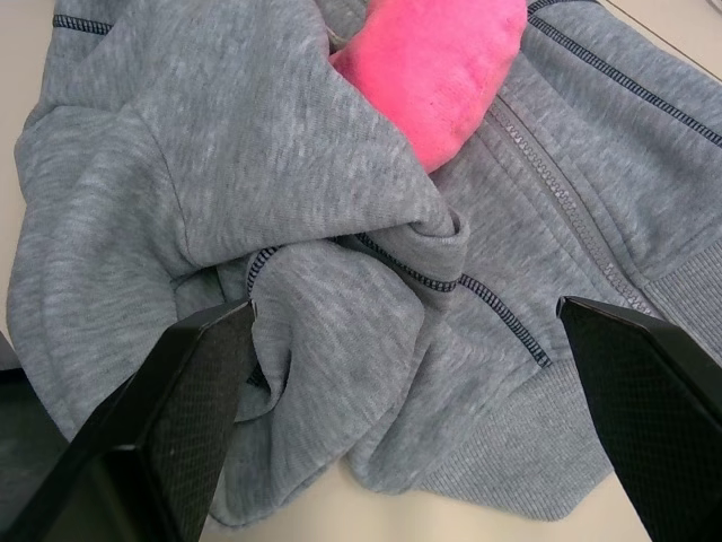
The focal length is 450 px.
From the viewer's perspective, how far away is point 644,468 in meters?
0.071

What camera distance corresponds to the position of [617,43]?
0.212 m

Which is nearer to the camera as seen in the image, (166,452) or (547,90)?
(166,452)

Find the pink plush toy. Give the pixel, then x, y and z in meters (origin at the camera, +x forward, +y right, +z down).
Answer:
(434,69), at (0.163, 0.029, -0.074)

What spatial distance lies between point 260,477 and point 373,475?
0.155 ft

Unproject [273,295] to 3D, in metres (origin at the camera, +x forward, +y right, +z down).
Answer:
(0.135, -0.025, 0.008)

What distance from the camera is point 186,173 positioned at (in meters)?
0.149

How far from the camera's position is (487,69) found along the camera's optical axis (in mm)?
165

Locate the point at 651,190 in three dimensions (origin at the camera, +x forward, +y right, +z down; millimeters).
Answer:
(203, 137, -37)

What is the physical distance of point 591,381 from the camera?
88 mm

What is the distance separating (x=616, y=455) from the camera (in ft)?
0.259

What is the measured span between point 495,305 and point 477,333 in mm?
15

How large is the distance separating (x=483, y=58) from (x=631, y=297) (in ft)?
0.400

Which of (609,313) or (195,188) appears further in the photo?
(195,188)

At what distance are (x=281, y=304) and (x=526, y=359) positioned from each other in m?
0.104

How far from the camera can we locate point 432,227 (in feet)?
0.435

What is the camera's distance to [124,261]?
14.3 cm

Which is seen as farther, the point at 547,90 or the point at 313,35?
the point at 547,90
